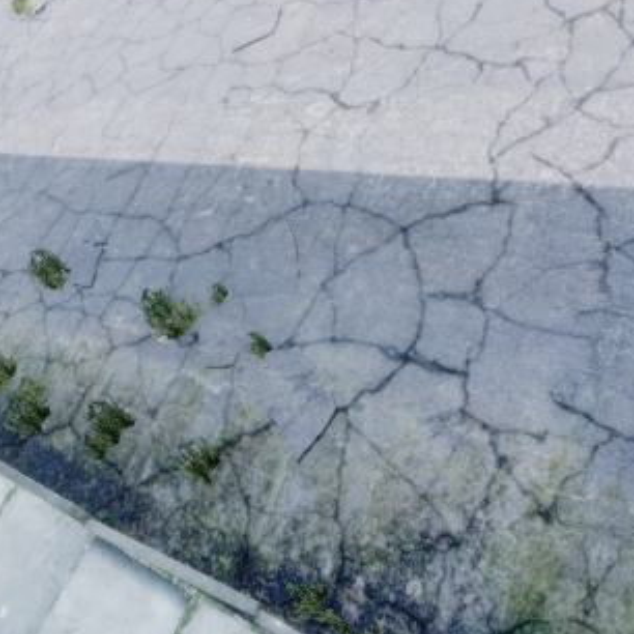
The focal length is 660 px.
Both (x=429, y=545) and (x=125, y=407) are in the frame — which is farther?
(x=125, y=407)

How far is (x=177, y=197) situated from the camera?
653cm

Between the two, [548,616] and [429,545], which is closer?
[548,616]

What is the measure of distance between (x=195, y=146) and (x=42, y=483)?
3.70 metres

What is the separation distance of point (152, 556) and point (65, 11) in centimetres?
986

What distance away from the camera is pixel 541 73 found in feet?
18.3

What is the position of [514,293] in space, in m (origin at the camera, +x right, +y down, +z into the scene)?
(1.26, -0.19, 4.62)

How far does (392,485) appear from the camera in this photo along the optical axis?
425 centimetres

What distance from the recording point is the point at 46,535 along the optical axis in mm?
4951

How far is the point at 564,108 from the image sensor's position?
17.4ft

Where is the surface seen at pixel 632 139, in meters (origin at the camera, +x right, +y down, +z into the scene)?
(2.18, -1.27, 4.92)

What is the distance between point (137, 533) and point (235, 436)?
0.94 meters

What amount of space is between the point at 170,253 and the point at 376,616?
3.54m

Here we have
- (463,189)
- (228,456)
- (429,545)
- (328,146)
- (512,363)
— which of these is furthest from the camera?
(328,146)

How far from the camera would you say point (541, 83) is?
5.51 m

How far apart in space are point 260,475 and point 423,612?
129 centimetres

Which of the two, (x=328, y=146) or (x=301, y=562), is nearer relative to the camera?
(x=301, y=562)

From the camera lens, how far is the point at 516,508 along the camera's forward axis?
3950 millimetres

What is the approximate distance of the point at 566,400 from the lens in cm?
415

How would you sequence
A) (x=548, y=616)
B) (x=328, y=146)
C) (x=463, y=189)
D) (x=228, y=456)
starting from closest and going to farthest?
1. (x=548, y=616)
2. (x=228, y=456)
3. (x=463, y=189)
4. (x=328, y=146)

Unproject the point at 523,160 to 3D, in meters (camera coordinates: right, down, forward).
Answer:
(1.52, -1.21, 5.18)

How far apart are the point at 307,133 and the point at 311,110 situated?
32cm

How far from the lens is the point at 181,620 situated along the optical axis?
4.27 meters
